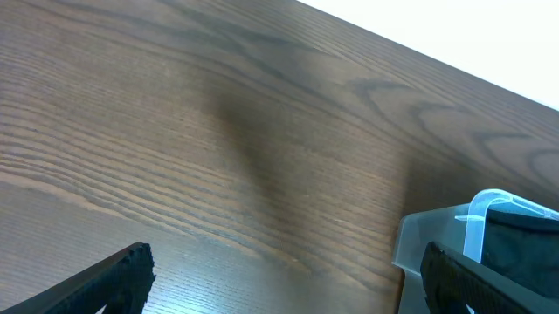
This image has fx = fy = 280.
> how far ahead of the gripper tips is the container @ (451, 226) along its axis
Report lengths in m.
That'd be 0.140 m.
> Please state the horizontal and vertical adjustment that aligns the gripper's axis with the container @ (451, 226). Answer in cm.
Shift 16.0 cm right and 10.3 cm down.
